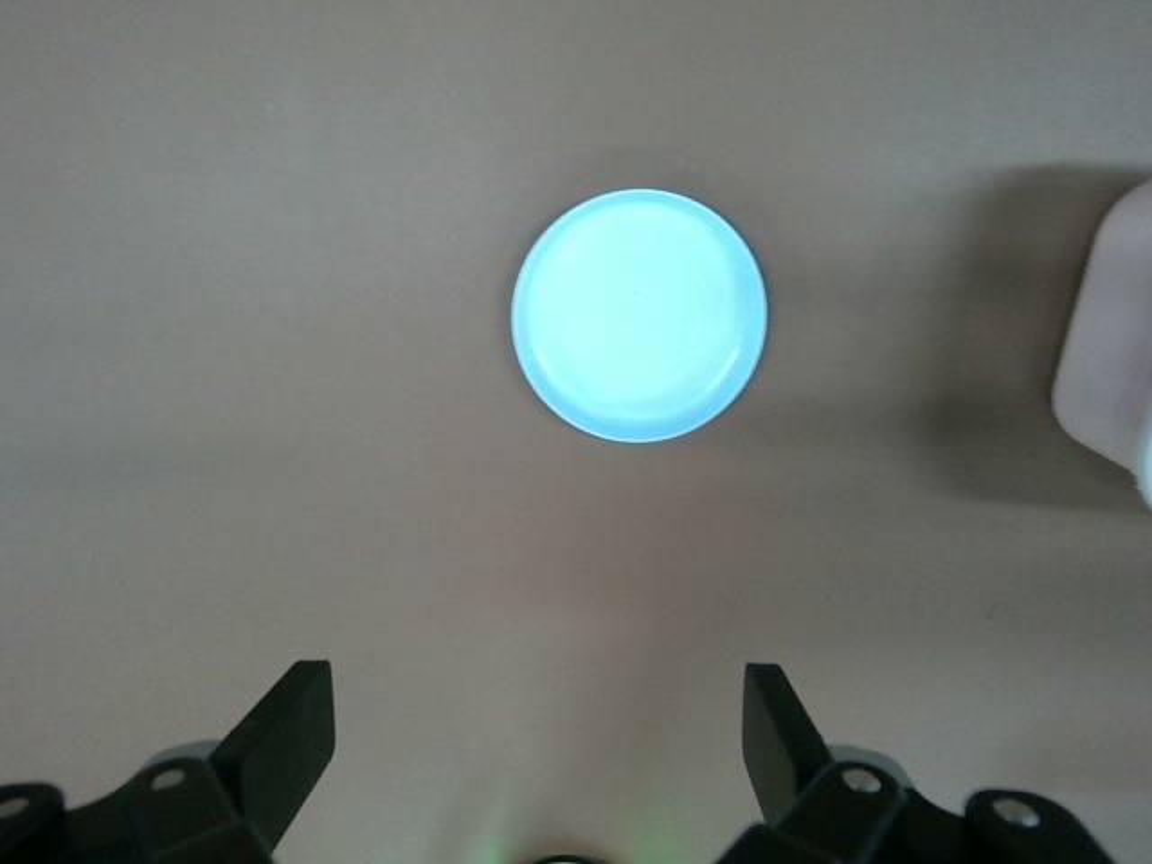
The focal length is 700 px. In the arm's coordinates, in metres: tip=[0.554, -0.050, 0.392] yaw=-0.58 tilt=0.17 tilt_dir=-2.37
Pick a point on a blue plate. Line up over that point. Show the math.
Blue plate: pixel (638, 301)
Going straight down, the gripper lands at: (586, 393)
Error right in the picture ~ 0.039 m
Error up in the picture ~ 0.070 m
Picture right, in the arm's axes = (cos(yaw), sin(yaw)) = (cos(-0.58), sin(-0.58)) = (0.836, -0.548)
Picture up, in the arm's axes = (-sin(yaw), cos(yaw)) = (0.548, 0.836)
Move = error right * picture right + error up * picture up = 0.039 * (0.836, -0.548) + 0.070 * (0.548, 0.836) = (0.071, 0.037) m
Goal = tip + move = (0.554, -0.050) + (0.071, 0.037) = (0.625, -0.013) m
Distance to move = sqrt(0.071**2 + 0.037**2) = 0.080 m
Lined up to begin with (within 0.02 m)? 0.080 >= 0.02, so no
